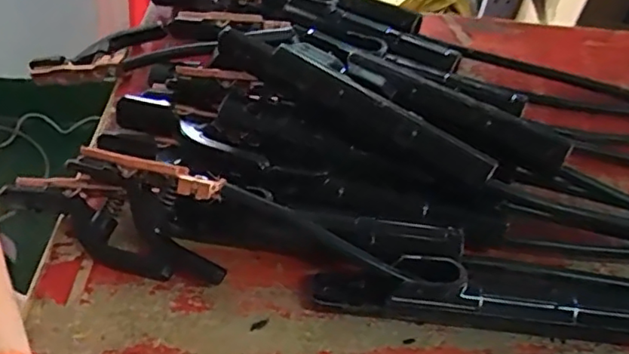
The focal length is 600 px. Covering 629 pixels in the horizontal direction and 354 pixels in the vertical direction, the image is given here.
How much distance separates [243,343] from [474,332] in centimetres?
13.3

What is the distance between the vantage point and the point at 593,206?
0.391 metres

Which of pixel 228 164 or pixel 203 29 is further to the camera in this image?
pixel 203 29

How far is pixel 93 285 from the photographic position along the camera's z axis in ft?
1.152

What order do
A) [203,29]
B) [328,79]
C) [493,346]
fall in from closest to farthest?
[493,346] → [328,79] → [203,29]

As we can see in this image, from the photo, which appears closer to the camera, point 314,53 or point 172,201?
point 172,201

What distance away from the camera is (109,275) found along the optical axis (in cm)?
35.7

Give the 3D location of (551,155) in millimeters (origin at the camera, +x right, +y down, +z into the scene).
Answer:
(149, -13, 382)

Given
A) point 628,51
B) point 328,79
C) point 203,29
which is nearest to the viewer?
point 328,79

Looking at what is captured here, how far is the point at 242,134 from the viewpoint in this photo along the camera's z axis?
1.335 feet

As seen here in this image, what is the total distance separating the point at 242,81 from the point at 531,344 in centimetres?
25.0

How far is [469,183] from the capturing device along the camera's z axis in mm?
371

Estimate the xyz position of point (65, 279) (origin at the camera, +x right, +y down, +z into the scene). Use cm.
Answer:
(-14.9, 6.2, 35.5)

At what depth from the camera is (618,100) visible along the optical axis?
49.2 cm

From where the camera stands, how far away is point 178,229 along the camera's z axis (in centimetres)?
36.6

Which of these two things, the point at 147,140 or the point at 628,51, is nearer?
the point at 147,140

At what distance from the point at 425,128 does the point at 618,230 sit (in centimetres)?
14.1

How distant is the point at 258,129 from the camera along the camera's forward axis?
40.2cm

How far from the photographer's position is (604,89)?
504mm

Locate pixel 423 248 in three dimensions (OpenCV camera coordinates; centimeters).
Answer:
(6.2, 4.1, 34.4)

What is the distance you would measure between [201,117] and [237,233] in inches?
3.70

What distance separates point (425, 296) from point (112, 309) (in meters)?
0.179

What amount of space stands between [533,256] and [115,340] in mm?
254
